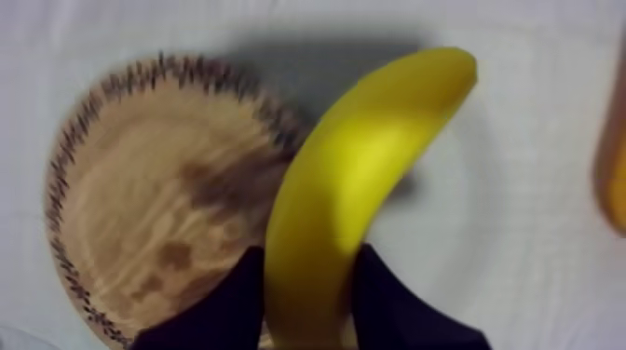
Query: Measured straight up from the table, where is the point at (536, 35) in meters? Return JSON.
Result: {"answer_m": 0.000}
